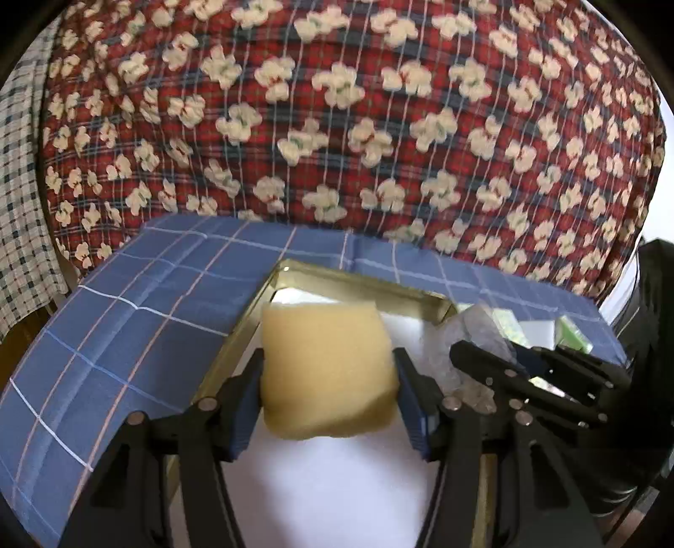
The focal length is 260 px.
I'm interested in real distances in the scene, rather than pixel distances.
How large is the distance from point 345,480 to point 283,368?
116 millimetres

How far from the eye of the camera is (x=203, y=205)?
0.451 metres

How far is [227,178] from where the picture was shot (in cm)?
39.8

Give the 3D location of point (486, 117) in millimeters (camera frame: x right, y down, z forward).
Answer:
(251, -273, 287)

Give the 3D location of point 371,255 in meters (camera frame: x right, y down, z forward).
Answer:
(0.068, -0.053, 0.412)

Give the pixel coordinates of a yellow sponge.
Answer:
(326, 367)

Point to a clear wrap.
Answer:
(472, 337)

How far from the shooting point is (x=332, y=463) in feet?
0.505

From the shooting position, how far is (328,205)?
0.421 meters

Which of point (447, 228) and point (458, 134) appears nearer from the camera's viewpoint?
point (458, 134)

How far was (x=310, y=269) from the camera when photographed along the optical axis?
27.6 cm

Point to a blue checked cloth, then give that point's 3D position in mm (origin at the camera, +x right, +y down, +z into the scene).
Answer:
[139, 295], at (-234, 9, 254)

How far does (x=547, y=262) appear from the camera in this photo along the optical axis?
456 millimetres

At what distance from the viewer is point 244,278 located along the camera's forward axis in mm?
320

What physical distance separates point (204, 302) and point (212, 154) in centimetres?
26.7

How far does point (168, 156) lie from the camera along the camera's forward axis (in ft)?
1.225

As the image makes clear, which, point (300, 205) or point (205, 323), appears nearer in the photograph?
point (205, 323)

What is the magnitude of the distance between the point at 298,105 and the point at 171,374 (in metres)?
0.377

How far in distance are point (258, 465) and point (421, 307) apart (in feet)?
0.741

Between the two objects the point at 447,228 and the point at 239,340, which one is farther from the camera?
the point at 447,228

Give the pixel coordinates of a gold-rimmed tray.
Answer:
[358,281]
